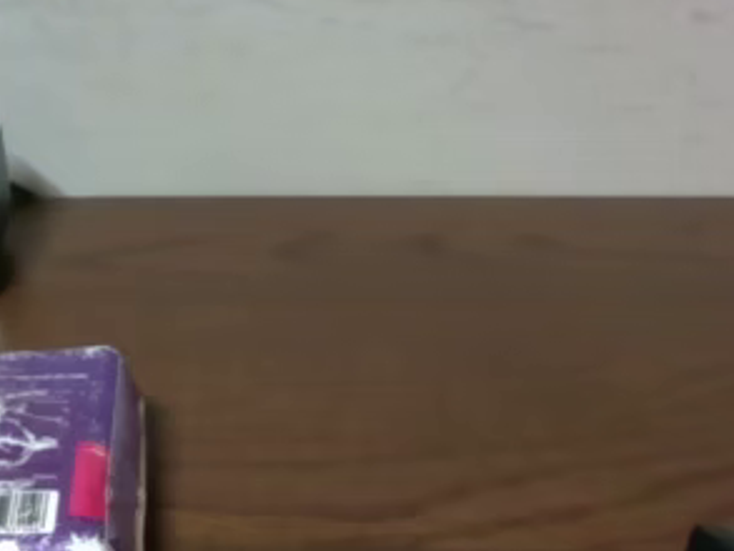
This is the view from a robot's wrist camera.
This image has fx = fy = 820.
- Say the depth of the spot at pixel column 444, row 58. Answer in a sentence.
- From the viewpoint of this photo, the spot at pixel column 444, row 58 is 57.7 centimeters away.
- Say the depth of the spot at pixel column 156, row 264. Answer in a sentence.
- From the viewpoint of this photo, the spot at pixel column 156, row 264 is 50.6 centimeters away.
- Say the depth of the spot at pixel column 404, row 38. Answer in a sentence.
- From the viewpoint of this photo, the spot at pixel column 404, row 38 is 56.7 centimeters away.
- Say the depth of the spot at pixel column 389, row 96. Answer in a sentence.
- From the viewpoint of this photo, the spot at pixel column 389, row 96 is 58.5 centimeters away.
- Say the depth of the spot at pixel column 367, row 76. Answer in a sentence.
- From the viewpoint of this photo, the spot at pixel column 367, row 76 is 57.7 centimeters away.
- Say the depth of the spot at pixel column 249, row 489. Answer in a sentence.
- From the viewpoint of this photo, the spot at pixel column 249, row 489 is 33.4 centimeters away.
